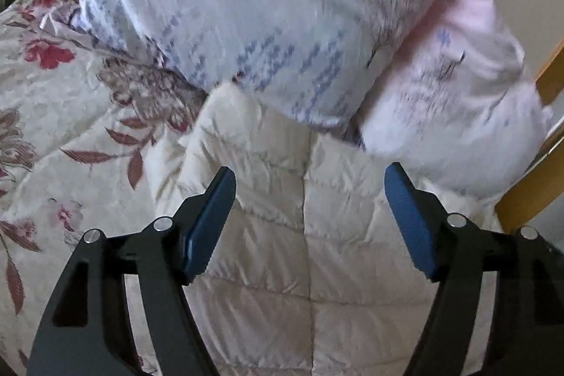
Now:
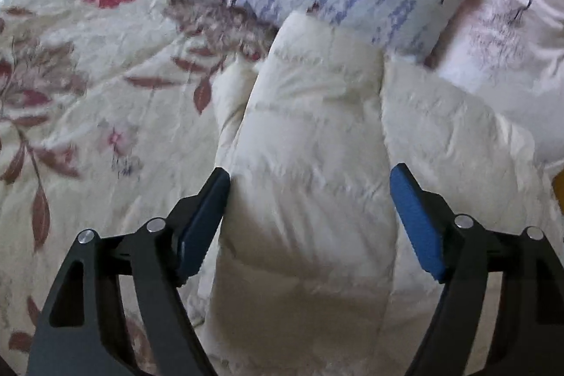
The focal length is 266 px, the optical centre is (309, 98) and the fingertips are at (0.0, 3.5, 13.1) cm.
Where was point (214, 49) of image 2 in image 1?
[145, 119]
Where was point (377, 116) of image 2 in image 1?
[300, 205]
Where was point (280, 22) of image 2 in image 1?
[207, 89]
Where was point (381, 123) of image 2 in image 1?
[302, 213]
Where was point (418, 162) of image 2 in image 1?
[333, 253]
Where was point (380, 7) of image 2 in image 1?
[304, 74]
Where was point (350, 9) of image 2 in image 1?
[274, 76]
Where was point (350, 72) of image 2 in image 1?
[277, 157]
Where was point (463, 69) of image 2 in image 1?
[389, 126]
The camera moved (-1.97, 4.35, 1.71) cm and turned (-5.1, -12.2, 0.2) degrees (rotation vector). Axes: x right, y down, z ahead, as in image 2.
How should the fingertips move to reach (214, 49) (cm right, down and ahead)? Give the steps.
In image 1: (145, 119)
Lens distortion: too large to triangulate
Depth by eye ≈ 22.4 cm
Right of the camera ≈ -8.5 cm
Down from the camera ≈ -4.4 cm
From the fingertips = (right, down, depth) - fingertips = (-8.5, -4.4, 22.4) - (0.0, 3.5, 13.1) = (-8.5, -7.9, 9.3) cm
Is that point where the fingertips would close? no
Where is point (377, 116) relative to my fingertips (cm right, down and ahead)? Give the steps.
In image 1: (300, 205)
Lens distortion: too large to triangulate
Depth by eye ≈ 16.8 cm
Right of the camera = (x - centre x) * depth / focal length = (377 - 309) * 16.8 / 266 = 4.3 cm
Down from the camera = (y - centre y) * depth / focal length = (116 - 98) * 16.8 / 266 = 1.1 cm
From the fingertips = (right, down, depth) - fingertips = (4.3, 1.1, 16.8) - (0.0, 3.5, 13.1) = (4.3, -2.4, 3.7) cm
Is that point where the fingertips would close? no
